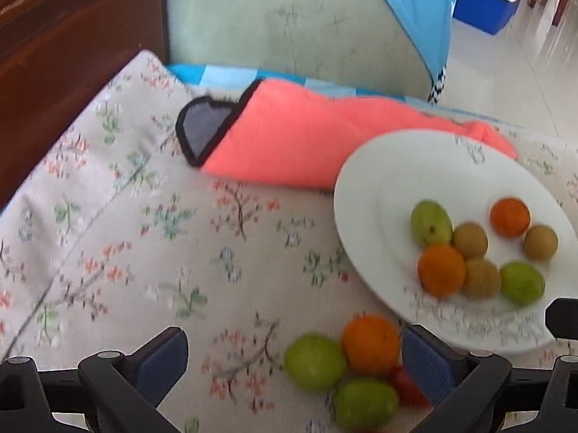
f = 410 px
The distance between the camera and the pink towel comes out to 31.8 centimetres.
The camera sees the orange located at (371, 339) at a depth of 21.1 centimetres.
Ranking the green fruit located at (315, 362) and the white plate by depth, the farther comes out as the white plate.
In reality, the green fruit located at (315, 362) is 3.1 centimetres wide.
